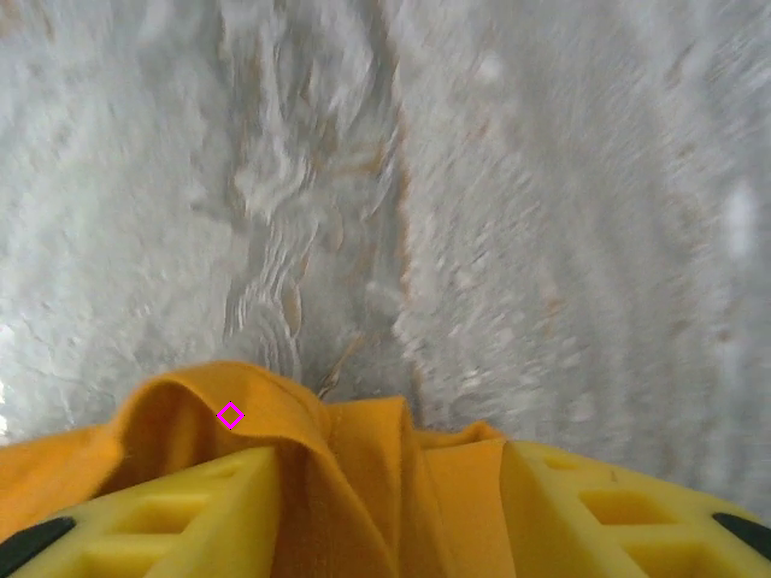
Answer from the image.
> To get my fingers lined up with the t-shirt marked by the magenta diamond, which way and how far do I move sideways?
The lateral move that lines the hand up with the t-shirt marked by the magenta diamond is 31 millimetres left.
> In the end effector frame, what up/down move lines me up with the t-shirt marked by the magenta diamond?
Viewed through the wrist-mounted camera, the t-shirt marked by the magenta diamond is displaced vertically from the gripper's boresight by 13 millimetres up.
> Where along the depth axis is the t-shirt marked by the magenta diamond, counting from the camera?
The t-shirt marked by the magenta diamond is at a depth of 88 millimetres.
